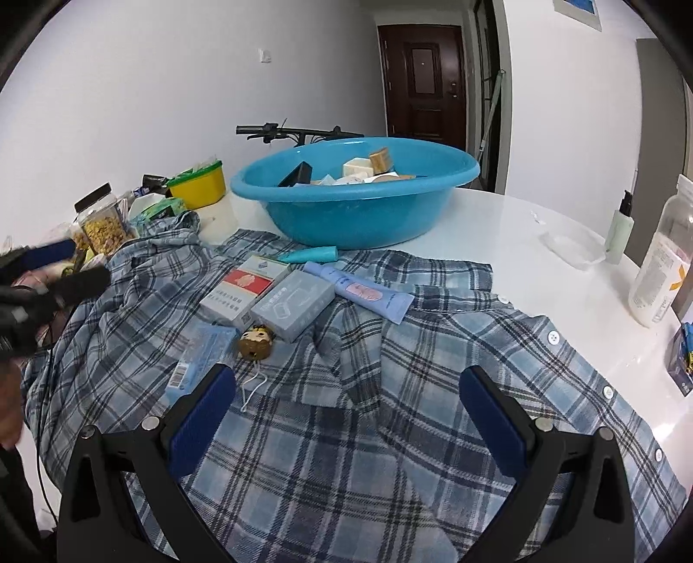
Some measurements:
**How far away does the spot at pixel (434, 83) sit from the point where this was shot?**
110.9 in

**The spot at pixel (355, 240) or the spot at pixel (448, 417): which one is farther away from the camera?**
The spot at pixel (355, 240)

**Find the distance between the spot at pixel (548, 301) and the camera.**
8.7 in

